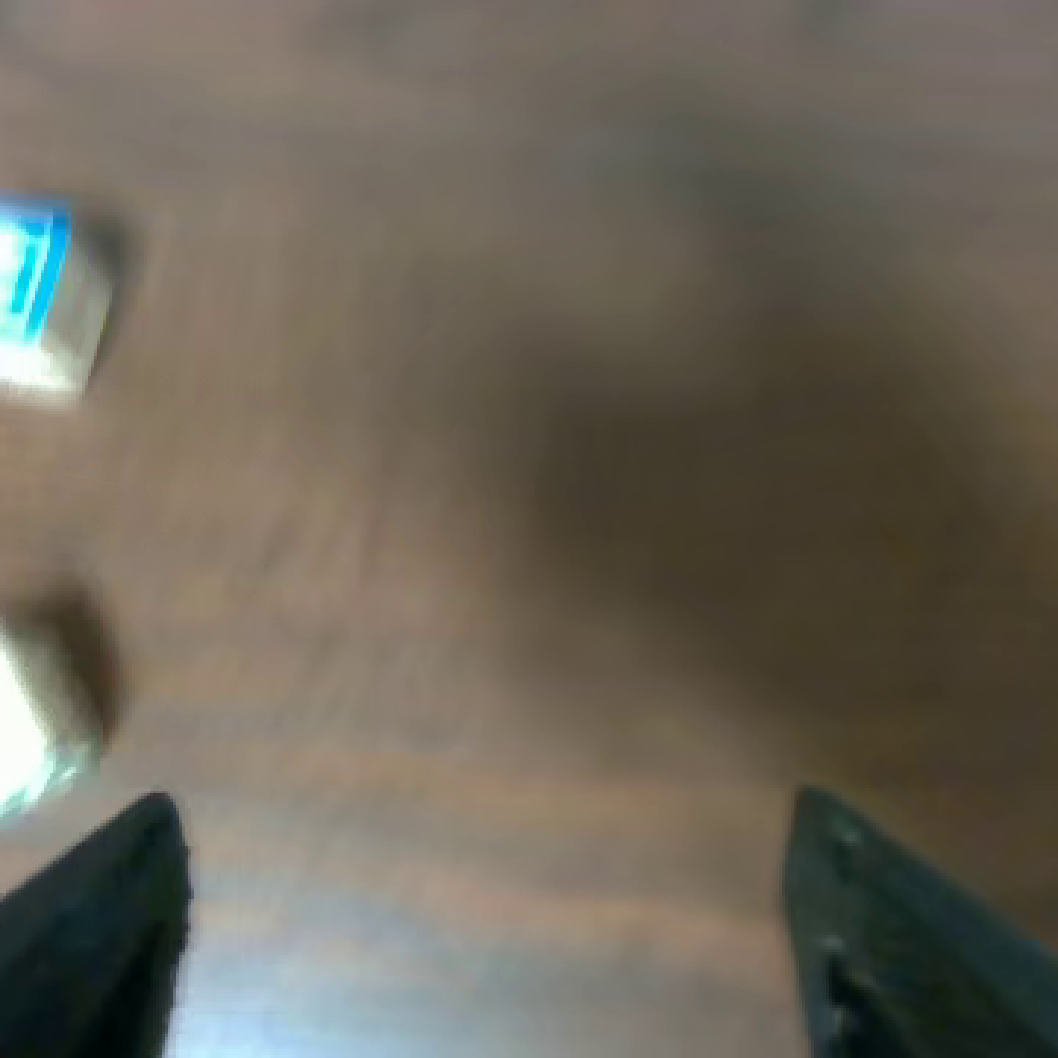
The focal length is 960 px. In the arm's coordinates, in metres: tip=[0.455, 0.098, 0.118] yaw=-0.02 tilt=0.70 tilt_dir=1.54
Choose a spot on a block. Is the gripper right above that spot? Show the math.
Block: pixel (16, 283)
Spot straight below the gripper: (465, 826)
Offset right in the image ~ -0.103 m
Offset up in the image ~ 0.118 m
Image right, in the arm's axes = (cos(yaw), sin(yaw)) = (cos(-0.02), sin(-0.02)) = (1.000, -0.020)
Image up, in the arm's axes = (-sin(yaw), cos(yaw)) = (0.020, 1.000)
Move = offset right * image right + offset up * image up = -0.103 * (1.000, -0.020) + 0.118 * (0.020, 1.000) = (-0.101, 0.120) m
New position = tip + move = (0.455, 0.098) + (-0.101, 0.120) = (0.354, 0.218) m
Length of the move = sqrt((-0.101)**2 + 0.120**2) = 0.157 m
Lined up (within 0.02 m)? 0.157 >= 0.02, so no
